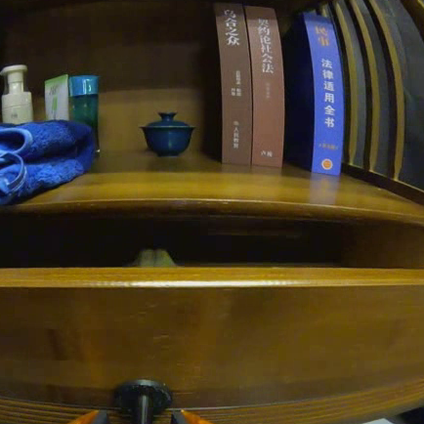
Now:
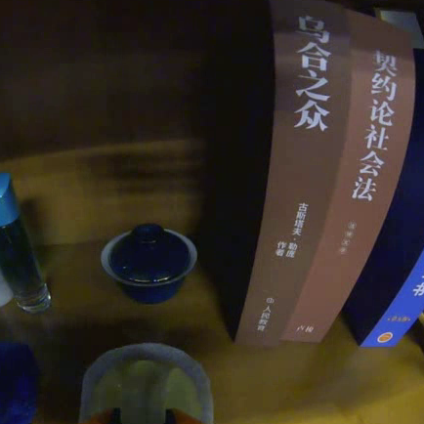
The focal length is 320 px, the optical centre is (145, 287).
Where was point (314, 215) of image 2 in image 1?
[245, 77]
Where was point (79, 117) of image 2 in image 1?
[131, 73]
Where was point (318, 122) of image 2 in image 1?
[235, 42]
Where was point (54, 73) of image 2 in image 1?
[120, 50]
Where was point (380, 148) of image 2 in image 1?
[268, 52]
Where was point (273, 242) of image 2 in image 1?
[228, 91]
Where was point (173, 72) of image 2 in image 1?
[184, 54]
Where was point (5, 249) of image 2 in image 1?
[83, 111]
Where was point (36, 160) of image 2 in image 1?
[101, 95]
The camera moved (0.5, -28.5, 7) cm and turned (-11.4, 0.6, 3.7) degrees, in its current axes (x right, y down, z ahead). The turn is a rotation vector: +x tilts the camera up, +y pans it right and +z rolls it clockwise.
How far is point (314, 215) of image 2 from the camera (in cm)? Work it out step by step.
Match in image 1: (245, 77)
Lens distortion: too large to triangulate
Depth ≈ 14.2 cm
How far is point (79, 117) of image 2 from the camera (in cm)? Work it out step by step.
Match in image 1: (131, 73)
Lens distortion: too large to triangulate
Depth ≈ 24.3 cm
